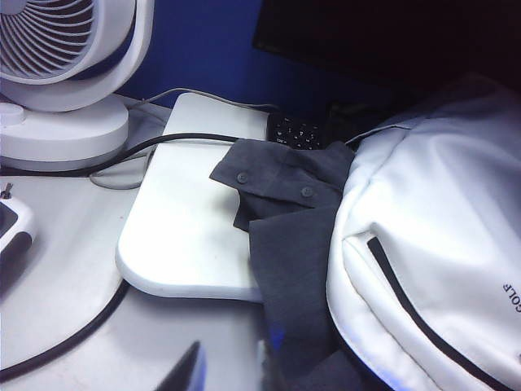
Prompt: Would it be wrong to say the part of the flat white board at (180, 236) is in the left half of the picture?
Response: no

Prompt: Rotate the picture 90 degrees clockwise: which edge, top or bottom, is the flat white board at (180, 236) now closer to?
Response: top

